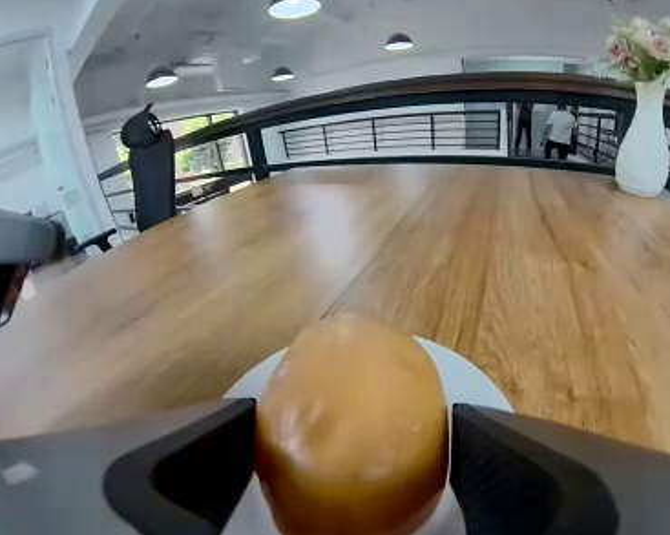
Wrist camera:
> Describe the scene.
A gripper holds a rounded golden-brown item above a white plate on a wooden table. A white vase of flowers stands on the right, and a black chair is on the left. Behind the table are dark railings, hanging lamps and people in the distance.
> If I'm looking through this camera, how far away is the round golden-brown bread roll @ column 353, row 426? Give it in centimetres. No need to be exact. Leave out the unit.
7
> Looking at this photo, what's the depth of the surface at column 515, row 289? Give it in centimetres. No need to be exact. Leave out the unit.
20
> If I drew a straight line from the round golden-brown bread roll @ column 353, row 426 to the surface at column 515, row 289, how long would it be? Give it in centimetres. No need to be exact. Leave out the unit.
20
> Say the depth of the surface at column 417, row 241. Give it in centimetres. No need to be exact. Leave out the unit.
30
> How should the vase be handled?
Grip it gently around its body and keep it upright so the flowers don't spill out.
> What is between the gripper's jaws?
It is a rounded, shiny golden-brown item that looks like a bread roll.
